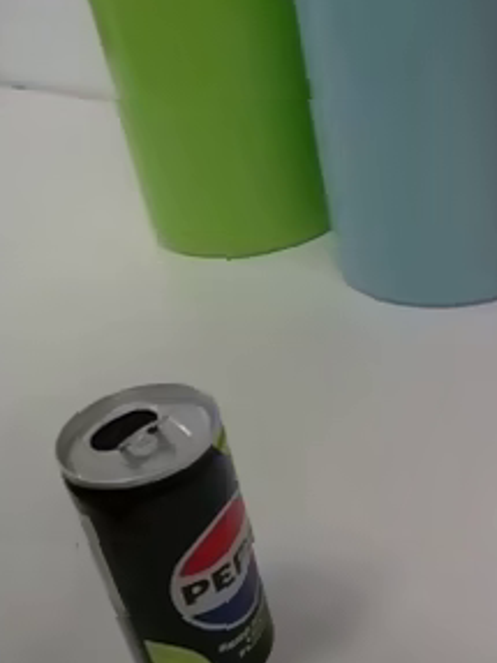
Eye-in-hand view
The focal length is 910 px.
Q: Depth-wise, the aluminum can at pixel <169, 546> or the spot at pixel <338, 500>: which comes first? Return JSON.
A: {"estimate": "aluminum can at pixel <169, 546>"}
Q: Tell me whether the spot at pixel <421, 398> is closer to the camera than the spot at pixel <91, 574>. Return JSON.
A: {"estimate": false}
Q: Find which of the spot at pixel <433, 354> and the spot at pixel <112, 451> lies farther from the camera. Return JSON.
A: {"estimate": "spot at pixel <433, 354>"}
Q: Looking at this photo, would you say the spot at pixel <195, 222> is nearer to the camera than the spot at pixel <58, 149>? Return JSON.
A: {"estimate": true}
